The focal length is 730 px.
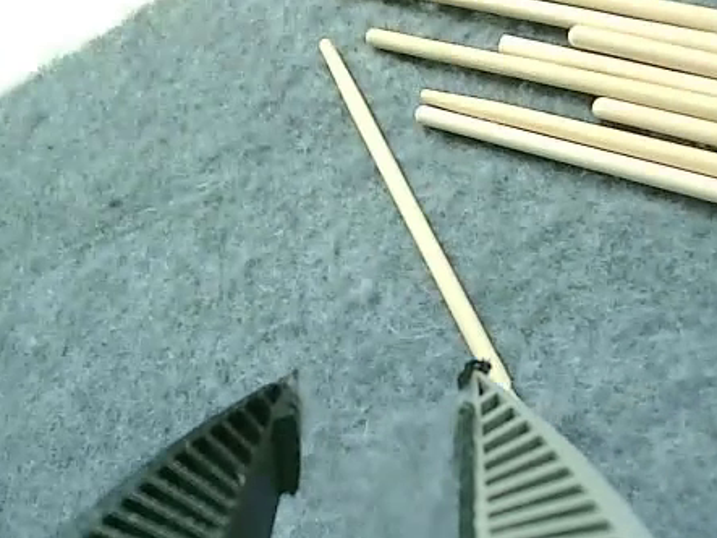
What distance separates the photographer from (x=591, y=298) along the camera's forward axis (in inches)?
7.49

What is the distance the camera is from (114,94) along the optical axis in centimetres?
28.4

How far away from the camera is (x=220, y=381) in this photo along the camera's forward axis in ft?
0.765

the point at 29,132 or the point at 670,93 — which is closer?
the point at 670,93

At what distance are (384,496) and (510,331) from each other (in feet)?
0.187

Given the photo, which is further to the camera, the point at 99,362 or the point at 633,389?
the point at 99,362

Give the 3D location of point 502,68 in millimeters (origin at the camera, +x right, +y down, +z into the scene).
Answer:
(41, -57, 210)

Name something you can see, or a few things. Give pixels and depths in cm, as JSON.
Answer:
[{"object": "single chopstick", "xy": [407, 206], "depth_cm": 21.5}]

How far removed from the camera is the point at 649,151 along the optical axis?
18.7cm

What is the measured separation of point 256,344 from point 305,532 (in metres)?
0.058

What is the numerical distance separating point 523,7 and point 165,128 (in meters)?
0.132

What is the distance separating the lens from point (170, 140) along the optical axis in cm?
26.6

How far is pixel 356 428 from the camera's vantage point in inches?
8.23

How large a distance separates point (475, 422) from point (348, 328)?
108 millimetres

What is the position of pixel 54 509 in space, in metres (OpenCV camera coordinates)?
(-0.106, 0.084, 0.251)

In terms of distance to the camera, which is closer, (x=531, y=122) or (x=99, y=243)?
(x=531, y=122)

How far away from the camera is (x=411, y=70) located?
0.749ft

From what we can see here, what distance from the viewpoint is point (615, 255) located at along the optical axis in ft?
0.624
